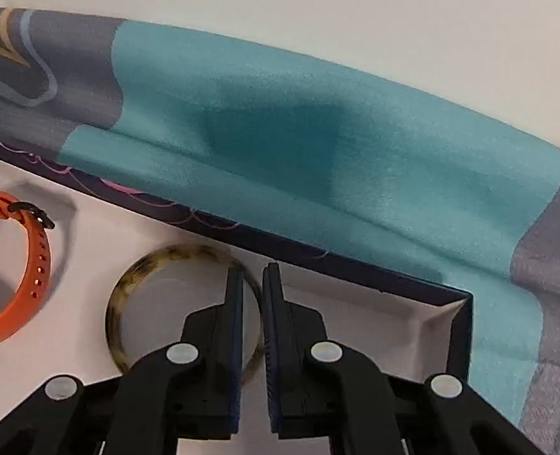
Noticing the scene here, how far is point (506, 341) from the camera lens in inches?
5.64

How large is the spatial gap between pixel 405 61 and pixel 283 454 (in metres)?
0.173

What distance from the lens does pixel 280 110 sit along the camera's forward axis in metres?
0.185

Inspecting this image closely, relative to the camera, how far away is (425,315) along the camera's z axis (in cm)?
14.4

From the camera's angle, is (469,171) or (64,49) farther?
(64,49)

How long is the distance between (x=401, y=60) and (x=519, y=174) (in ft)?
0.267

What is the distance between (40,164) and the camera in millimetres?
149

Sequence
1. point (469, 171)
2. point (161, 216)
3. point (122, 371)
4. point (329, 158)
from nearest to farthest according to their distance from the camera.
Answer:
point (122, 371) → point (161, 216) → point (469, 171) → point (329, 158)

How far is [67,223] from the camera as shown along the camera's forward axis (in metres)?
0.160

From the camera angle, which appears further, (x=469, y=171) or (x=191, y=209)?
(x=469, y=171)

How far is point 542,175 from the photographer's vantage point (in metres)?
0.160

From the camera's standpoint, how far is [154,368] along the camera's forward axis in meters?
0.071

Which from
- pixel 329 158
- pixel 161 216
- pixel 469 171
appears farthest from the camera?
pixel 329 158

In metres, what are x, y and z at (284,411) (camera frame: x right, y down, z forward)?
(0.001, 0.035, 0.067)

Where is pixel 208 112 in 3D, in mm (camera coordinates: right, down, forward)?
(-38, -61, 199)

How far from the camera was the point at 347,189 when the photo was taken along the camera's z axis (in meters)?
0.201

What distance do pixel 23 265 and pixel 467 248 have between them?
0.735 ft

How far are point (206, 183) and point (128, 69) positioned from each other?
0.282 feet

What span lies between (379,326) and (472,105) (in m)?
0.113

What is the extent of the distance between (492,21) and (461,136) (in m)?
0.057

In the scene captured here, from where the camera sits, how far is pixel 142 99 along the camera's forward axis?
208mm

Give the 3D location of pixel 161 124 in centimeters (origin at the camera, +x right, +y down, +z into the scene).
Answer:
(-7.0, -6.1, 21.6)

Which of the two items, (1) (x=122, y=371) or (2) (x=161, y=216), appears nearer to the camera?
(1) (x=122, y=371)
